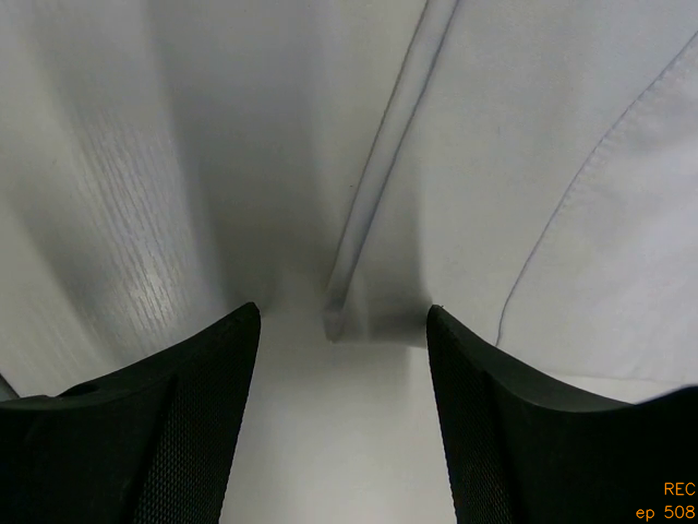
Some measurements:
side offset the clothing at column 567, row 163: right by 75 mm
